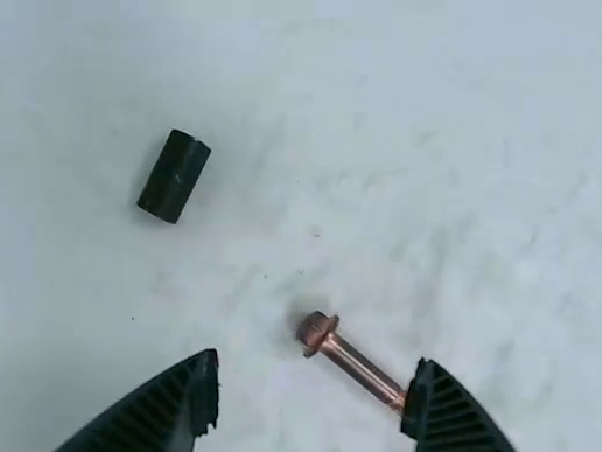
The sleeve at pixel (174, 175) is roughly 2 centimeters across.
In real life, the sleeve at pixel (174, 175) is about 4 centimeters long.
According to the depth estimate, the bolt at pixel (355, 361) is 22 centimeters from the camera.
